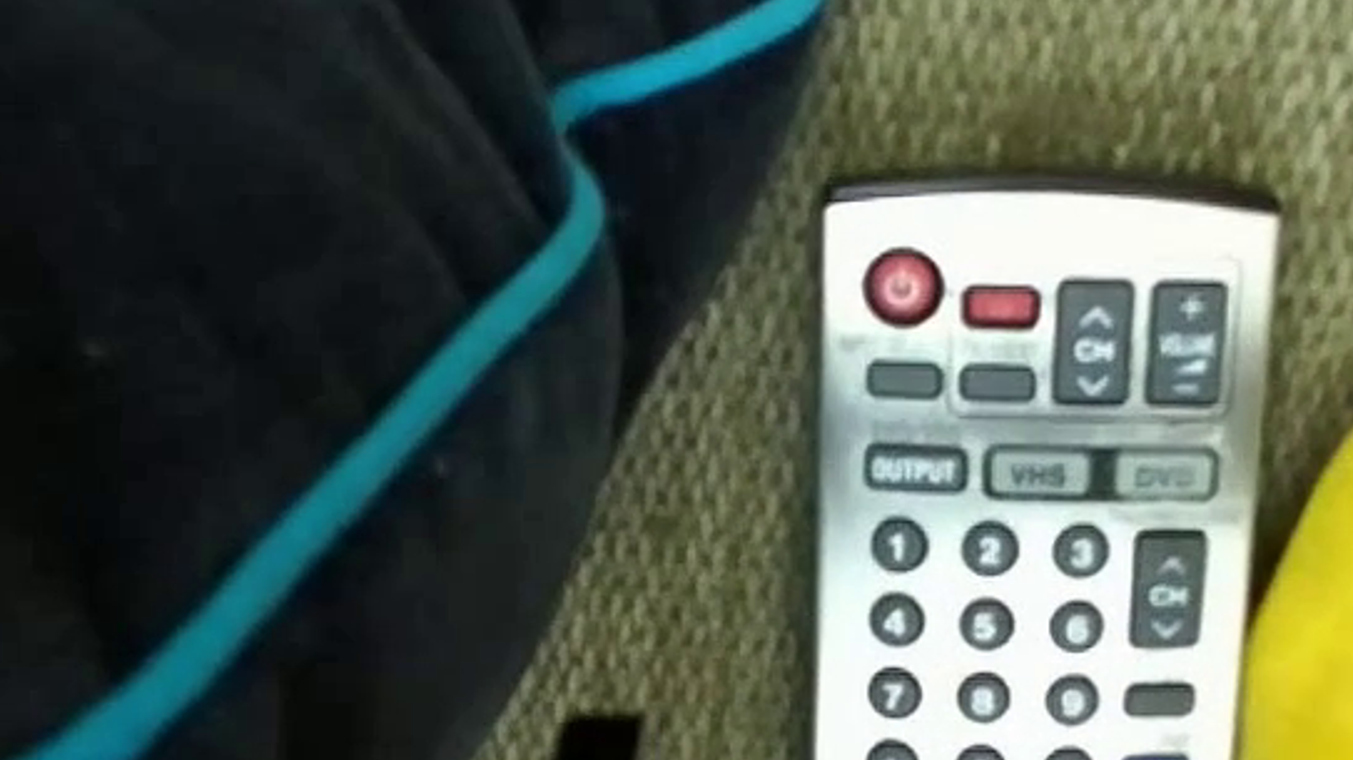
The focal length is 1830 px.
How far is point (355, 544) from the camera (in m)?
0.125
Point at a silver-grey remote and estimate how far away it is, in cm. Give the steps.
Pixel: (1040, 621)
Edge pixels: (812, 669), (1240, 702)
Size in pixels = sqrt((1240 - 812)^2 + (702 - 669)^2) = 429 px
True size: about 5.0 cm
Depth = focal length * true size / size in pixels = 1830 * 5.0 / 429 = 21.3 cm
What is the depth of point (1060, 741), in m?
0.213
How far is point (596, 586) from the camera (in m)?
0.228
